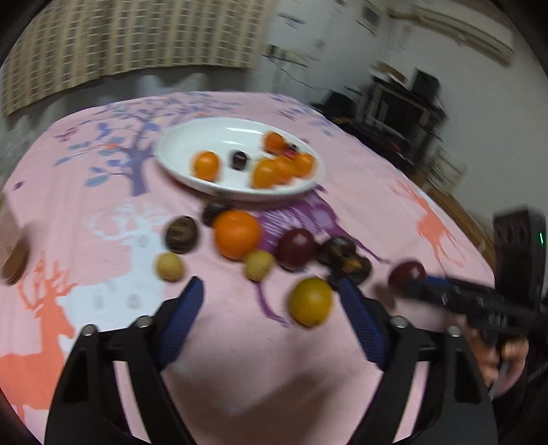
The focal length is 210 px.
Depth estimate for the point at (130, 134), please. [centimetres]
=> Depth: 32.2 centimetres.
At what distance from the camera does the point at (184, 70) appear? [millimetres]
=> 791 millimetres.
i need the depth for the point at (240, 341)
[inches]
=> Roughly 5.6 inches.
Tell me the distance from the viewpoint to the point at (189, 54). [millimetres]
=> That's 707 millimetres.
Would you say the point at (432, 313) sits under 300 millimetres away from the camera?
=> yes
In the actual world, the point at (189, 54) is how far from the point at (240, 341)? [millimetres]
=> I get 1131 millimetres.
